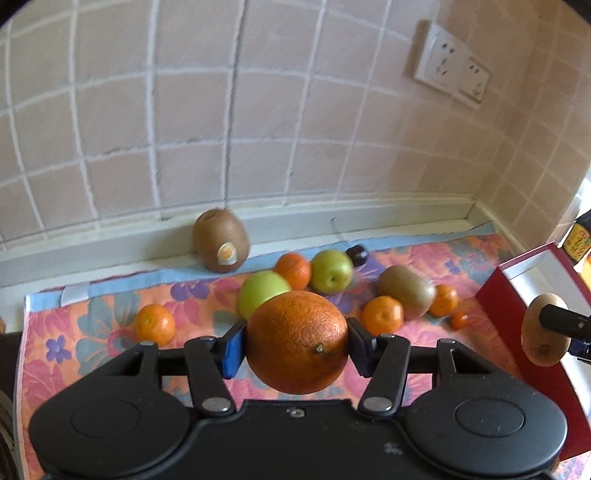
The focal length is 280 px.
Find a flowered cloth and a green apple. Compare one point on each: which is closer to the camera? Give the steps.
Flowered cloth: at (66, 342), depth ~ 17.8 cm
Green apple: at (331, 265), depth ~ 27.7 cm
Depths: 17.8 < 27.7
Closer: flowered cloth
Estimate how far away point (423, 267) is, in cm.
36.0
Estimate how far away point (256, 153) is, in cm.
27.7
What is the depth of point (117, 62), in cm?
15.0
